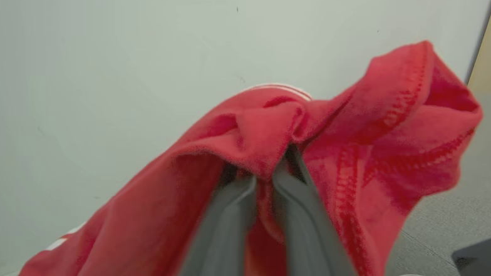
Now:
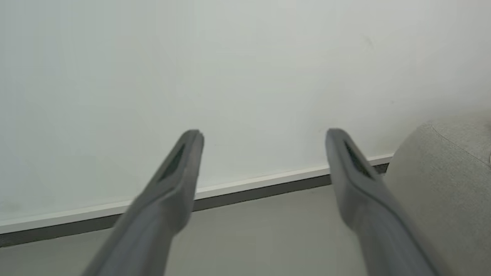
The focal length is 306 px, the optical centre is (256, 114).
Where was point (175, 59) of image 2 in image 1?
[33, 125]
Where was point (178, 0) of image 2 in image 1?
[31, 66]
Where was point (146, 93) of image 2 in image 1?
[2, 165]
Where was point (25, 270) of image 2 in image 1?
out of view
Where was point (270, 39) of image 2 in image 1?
[142, 95]
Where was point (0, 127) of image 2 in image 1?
out of view
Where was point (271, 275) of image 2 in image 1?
out of view
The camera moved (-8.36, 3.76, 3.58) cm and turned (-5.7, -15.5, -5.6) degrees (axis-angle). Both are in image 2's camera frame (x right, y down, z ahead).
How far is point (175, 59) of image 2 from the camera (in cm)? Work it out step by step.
In image 1: (33, 125)
Lens distortion: too large to triangulate
Depth by eye ≈ 59.4 cm
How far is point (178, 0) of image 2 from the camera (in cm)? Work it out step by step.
In image 1: (31, 66)
Lens distortion: too large to triangulate
Depth by eye ≈ 54.7 cm
